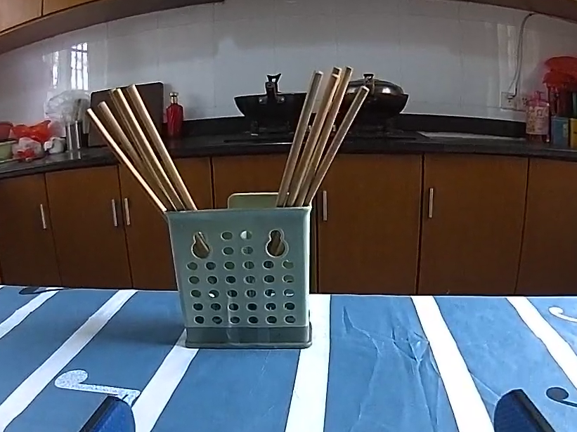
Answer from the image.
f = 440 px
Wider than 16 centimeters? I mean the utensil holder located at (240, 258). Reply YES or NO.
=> NO
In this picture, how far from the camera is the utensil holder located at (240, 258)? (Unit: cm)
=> 38.8 centimeters
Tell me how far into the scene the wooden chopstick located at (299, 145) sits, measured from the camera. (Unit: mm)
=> 332 millimeters
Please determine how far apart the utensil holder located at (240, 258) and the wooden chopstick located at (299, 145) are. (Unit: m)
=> 0.118 meters
